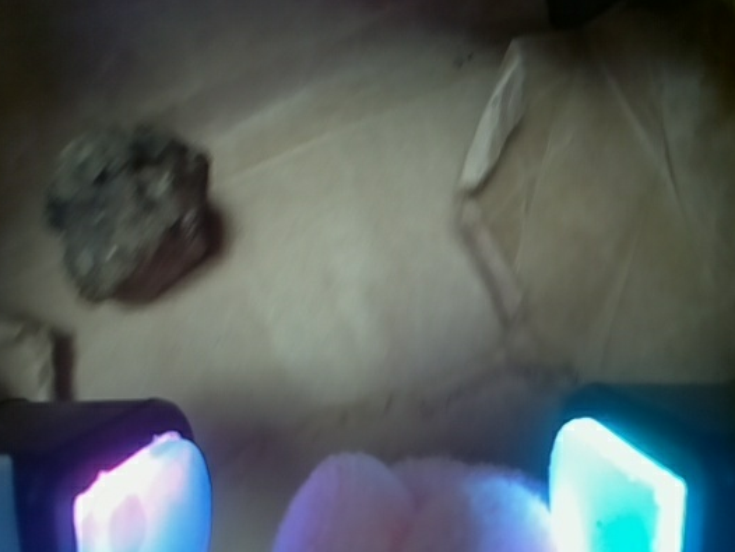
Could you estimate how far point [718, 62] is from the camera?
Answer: Roughly 9.3 cm
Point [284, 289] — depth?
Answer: Roughly 10.5 cm
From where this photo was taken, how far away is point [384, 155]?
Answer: Roughly 10.8 cm
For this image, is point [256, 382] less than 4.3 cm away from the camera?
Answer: No
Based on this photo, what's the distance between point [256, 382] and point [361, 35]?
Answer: Roughly 8.4 cm
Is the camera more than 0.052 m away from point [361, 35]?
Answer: Yes
